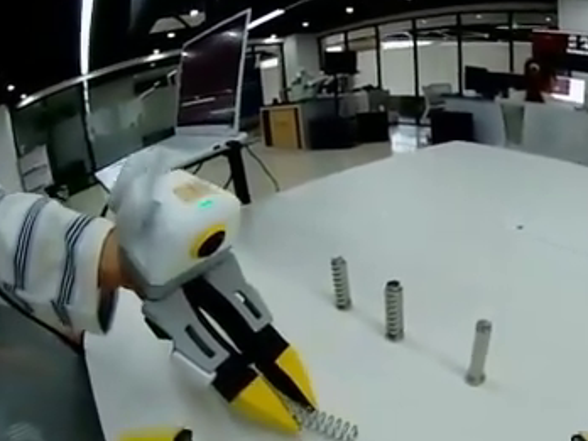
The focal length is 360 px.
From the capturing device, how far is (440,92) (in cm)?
493.2

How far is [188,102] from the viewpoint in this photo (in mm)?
805

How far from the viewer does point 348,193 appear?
719mm

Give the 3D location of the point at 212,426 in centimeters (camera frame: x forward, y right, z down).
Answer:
(24.5, -7.3, 15.7)

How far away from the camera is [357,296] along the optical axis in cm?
37.7

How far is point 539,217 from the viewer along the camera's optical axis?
495 millimetres

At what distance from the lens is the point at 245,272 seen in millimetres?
471

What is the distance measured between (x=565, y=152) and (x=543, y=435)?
1.122 m

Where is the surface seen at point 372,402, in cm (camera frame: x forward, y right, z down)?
(23.9, 5.6, 13.7)

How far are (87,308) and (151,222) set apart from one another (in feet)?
0.357

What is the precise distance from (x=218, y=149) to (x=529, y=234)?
1.735ft

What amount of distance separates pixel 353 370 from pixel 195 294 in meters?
0.143

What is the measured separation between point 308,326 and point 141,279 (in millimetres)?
188

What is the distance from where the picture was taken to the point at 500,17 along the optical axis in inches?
176.48

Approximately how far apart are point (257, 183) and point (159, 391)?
11.470 feet

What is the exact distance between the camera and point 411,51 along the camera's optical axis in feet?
17.702

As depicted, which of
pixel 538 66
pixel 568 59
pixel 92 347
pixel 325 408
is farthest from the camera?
pixel 568 59

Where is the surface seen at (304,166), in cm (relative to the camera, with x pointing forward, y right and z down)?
(418.4, 11.5, -63.6)

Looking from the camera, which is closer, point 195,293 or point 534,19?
point 195,293

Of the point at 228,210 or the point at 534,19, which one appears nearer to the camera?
the point at 228,210

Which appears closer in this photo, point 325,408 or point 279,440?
point 279,440

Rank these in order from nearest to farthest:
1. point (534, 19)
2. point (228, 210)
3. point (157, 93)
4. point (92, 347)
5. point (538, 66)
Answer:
1. point (228, 210)
2. point (92, 347)
3. point (538, 66)
4. point (534, 19)
5. point (157, 93)

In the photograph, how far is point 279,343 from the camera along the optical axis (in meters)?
0.244
